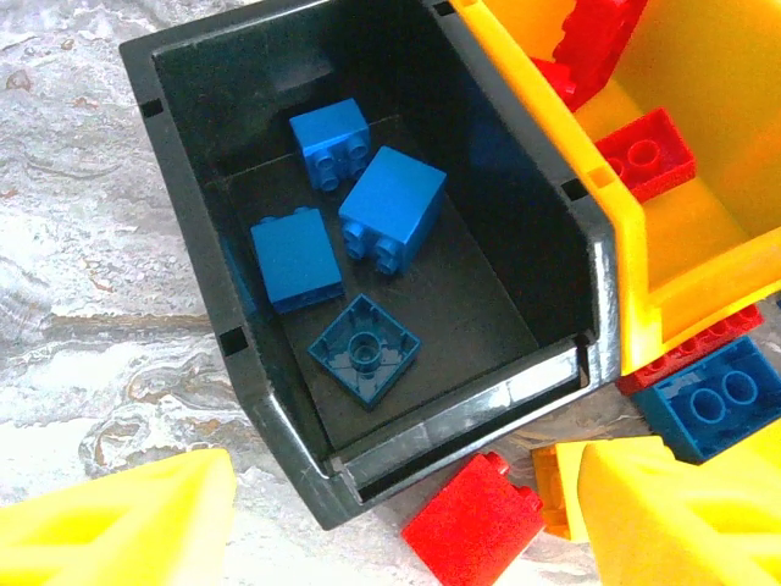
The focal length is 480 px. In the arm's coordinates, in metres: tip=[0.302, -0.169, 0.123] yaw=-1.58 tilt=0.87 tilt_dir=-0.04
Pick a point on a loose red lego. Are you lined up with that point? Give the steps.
Loose red lego: at (474, 528)
Spot straight below the gripper: (394, 487)
Gap right in the image ≈ 0.026 m
Gap up in the image ≈ -0.013 m
Image right, in the arm's axes = (cos(yaw), sin(yaw)) = (cos(-1.58), sin(-1.58)) = (-0.009, -1.000)
Image up, in the arm's axes = (-sin(yaw), cos(yaw)) = (1.000, -0.009)
Move = gap right × image right + gap up × image up = 0.026 × (-0.009, -1.000) + (-0.013) × (1.000, -0.009) = (-0.013, -0.026) m
Goal = tip + move = (0.302, -0.169) + (-0.013, -0.026) = (0.289, -0.195) m
Distance to move = √((-0.013)² + (-0.026)²) = 0.029 m
Lined up (within 0.02 m)? 0.029 ≥ 0.02, so no
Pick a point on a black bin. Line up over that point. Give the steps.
Black bin: at (183, 195)
Spot straight below the gripper: (394, 487)
Gap right in the image ≈ -0.068 m
Gap up in the image ≈ 0.082 m
Image right, in the arm's axes = (cos(yaw), sin(yaw)) = (cos(-1.58), sin(-1.58)) = (-0.009, -1.000)
Image up, in the arm's axes = (-sin(yaw), cos(yaw)) = (1.000, -0.009)
Move = gap right × image right + gap up × image up = -0.068 × (-0.009, -1.000) + 0.082 × (1.000, -0.009) = (0.083, 0.067) m
Goal = tip + move = (0.302, -0.169) + (0.083, 0.067) = (0.385, -0.102) m
Distance to move = √(0.083² + 0.067²) = 0.107 m
Lined up before the move (within 0.02 m)? 0.107 ≥ 0.02, so no
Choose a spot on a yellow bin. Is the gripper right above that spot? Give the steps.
Yellow bin: at (683, 244)
Spot straight below the gripper: (394, 487)
Gap right in the image ≈ 0.138 m
Gap up in the image ≈ 0.109 m
Image right, in the arm's axes = (cos(yaw), sin(yaw)) = (cos(-1.58), sin(-1.58)) = (-0.009, -1.000)
Image up, in the arm's axes = (-sin(yaw), cos(yaw)) = (1.000, -0.009)
Move = gap right × image right + gap up × image up = 0.138 × (-0.009, -1.000) + 0.109 × (1.000, -0.009) = (0.108, -0.139) m
Goal = tip + move = (0.302, -0.169) + (0.108, -0.139) = (0.410, -0.308) m
Distance to move = √(0.108² + (-0.139)²) = 0.176 m
Lined up (within 0.02 m)? 0.176 ≥ 0.02, so no
